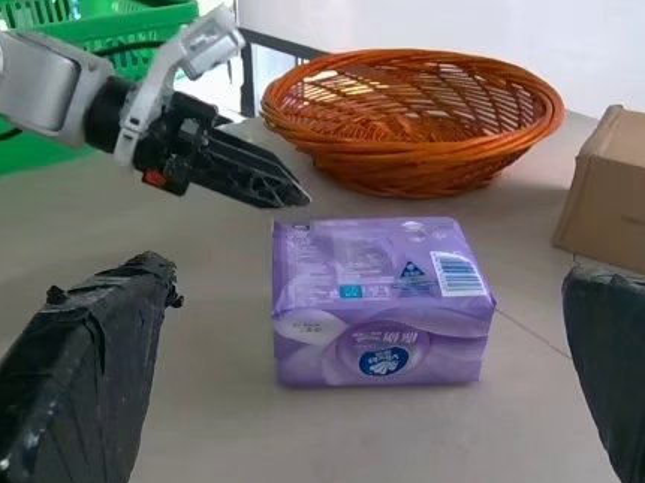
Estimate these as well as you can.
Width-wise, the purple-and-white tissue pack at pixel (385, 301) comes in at 115 mm.
